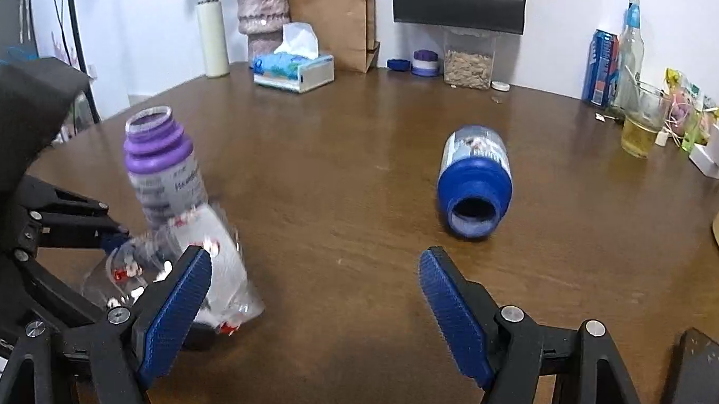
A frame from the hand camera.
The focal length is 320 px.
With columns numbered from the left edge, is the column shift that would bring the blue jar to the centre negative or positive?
negative
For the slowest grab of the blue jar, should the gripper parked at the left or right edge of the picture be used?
left
